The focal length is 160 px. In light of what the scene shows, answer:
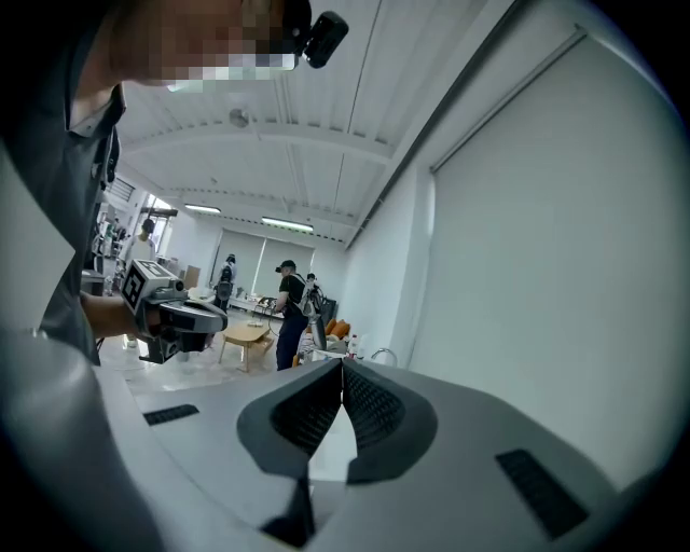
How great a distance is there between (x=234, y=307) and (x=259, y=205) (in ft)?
9.760

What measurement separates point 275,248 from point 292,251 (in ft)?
1.630

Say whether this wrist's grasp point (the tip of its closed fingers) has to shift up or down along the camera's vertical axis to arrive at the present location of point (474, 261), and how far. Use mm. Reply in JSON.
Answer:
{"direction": "up", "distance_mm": 126}

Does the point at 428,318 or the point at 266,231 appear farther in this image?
the point at 266,231

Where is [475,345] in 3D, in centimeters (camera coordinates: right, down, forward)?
(60.2, 32.6, 59.9)

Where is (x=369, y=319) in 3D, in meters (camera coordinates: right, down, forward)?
(0.250, 0.473, 1.678)

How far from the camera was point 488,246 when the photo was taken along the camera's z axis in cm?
64.7

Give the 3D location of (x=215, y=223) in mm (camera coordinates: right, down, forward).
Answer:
(-3909, -1542, 3990)

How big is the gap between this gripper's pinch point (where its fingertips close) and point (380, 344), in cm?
127.1

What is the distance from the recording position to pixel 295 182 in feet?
7.748

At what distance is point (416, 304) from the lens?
1.138 metres

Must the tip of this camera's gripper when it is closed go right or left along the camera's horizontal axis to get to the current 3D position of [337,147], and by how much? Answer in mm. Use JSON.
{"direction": "left", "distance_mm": 69}

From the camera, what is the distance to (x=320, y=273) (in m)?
4.404

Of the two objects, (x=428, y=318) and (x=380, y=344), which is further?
(x=380, y=344)

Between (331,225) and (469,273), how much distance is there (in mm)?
3412

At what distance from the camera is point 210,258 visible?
3.998 m

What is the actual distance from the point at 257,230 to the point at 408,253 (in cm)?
439.4

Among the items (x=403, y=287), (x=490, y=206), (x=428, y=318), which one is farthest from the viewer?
(x=403, y=287)

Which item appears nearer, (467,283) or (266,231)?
(467,283)

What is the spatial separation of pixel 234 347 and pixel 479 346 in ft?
9.441

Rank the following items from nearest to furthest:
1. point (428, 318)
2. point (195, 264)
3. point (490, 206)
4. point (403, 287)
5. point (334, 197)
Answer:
point (490, 206) < point (428, 318) < point (403, 287) < point (334, 197) < point (195, 264)

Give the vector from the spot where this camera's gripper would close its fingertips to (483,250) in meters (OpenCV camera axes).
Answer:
(0.710, -0.178, 0.574)

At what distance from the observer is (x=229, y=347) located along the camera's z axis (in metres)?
2.046

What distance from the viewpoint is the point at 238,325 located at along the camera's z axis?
210.2cm

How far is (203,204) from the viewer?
10.154 feet

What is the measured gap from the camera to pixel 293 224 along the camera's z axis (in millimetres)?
3292

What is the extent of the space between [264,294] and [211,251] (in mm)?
2126
